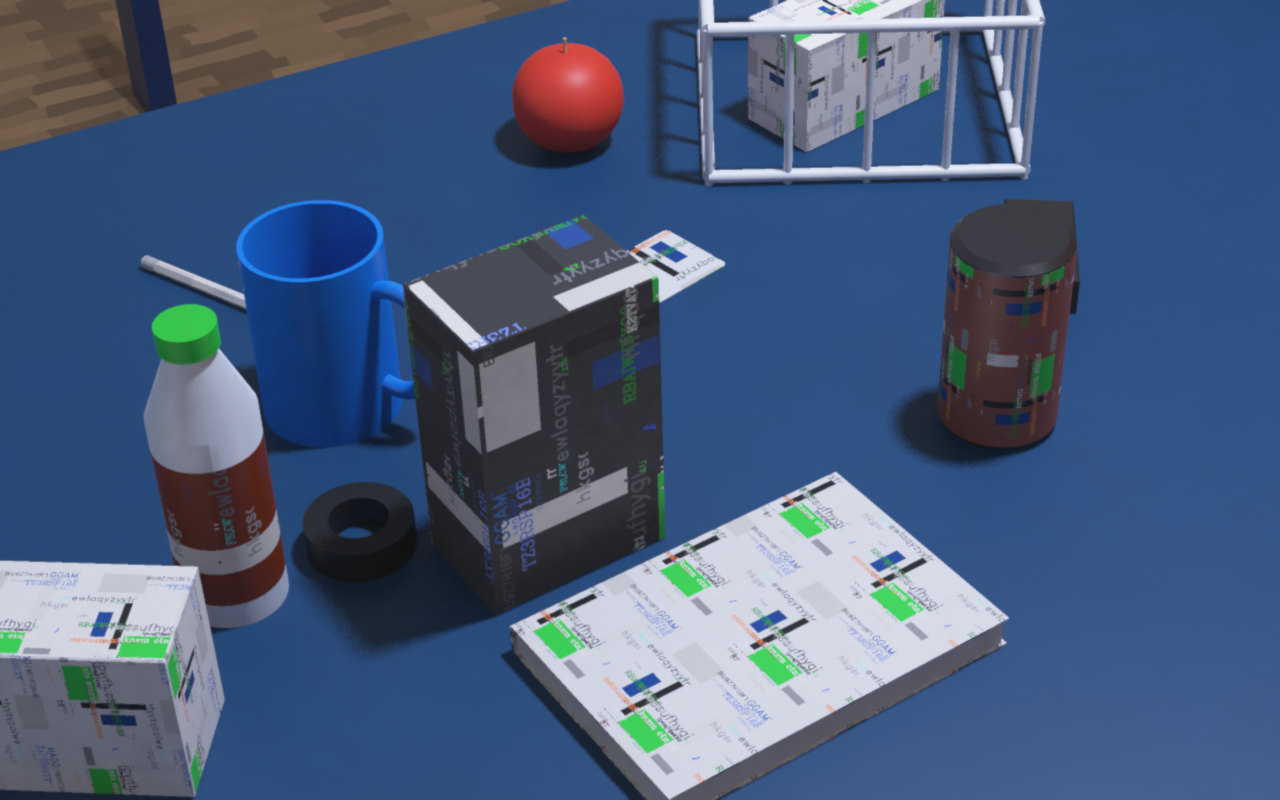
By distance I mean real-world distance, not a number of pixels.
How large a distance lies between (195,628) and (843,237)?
529 mm

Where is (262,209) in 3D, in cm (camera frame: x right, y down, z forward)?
(-24.3, -12.2, 141.0)

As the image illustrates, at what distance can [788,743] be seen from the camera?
40.10 inches

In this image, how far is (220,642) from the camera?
3.597 feet

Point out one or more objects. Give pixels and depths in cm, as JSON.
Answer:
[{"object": "mug", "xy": [322, 322], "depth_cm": 116.4}, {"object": "pencil", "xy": [193, 281], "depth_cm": 133.6}]

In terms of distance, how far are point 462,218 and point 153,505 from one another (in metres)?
0.313

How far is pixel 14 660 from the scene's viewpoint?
0.967m

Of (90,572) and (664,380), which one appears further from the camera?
(664,380)

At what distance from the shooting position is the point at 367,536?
1128 millimetres

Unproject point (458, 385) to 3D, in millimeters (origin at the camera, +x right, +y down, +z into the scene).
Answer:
(-86, -7, 1033)

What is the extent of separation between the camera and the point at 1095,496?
3.827ft

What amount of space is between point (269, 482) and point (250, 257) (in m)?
0.168

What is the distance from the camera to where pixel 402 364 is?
1.275 metres

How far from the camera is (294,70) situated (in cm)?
336.9

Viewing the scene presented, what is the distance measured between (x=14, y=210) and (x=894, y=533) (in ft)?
2.099

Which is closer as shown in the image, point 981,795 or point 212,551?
point 981,795

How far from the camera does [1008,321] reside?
3.744 ft
